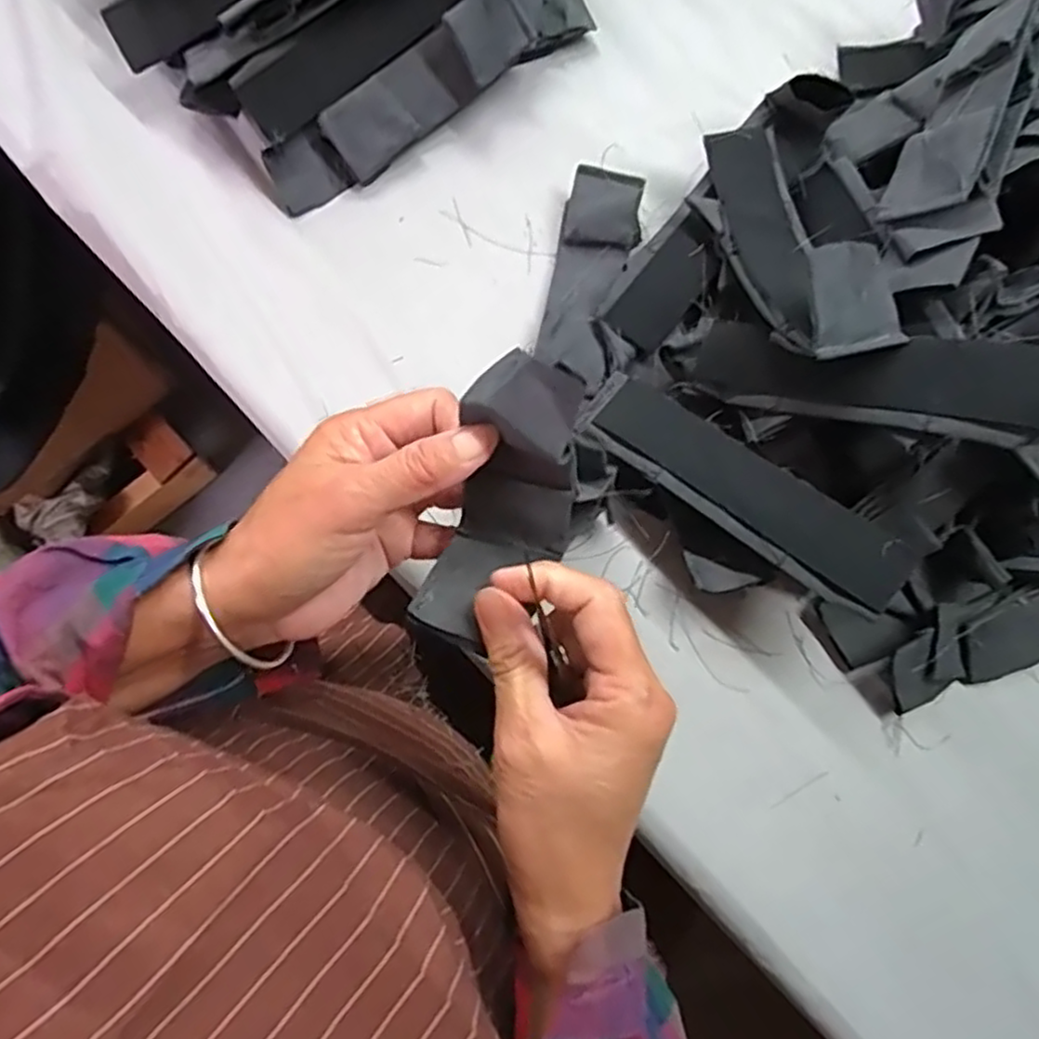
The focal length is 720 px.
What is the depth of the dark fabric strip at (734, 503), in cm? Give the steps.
Endpoints: (591, 401), (899, 590)
Physical size ≈ 19.8 cm
Size in pixels = √((899 − 591)² + (590 − 401)²) = 361 px
Distance from the camera = focal length × physical size ÷ size in pixels = 720 × 19.8 ÷ 361 = 39.5 cm
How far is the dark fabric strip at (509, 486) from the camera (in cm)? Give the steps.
Endpoints: (540, 361), (469, 650)
Physical size ≈ 11.2 cm
Size in pixels = √((540 − 469)² + (650 − 361)²) = 298 px
Distance from the camera = focal length × physical size ÷ size in pixels = 720 × 11.2 ÷ 298 = 27.1 cm
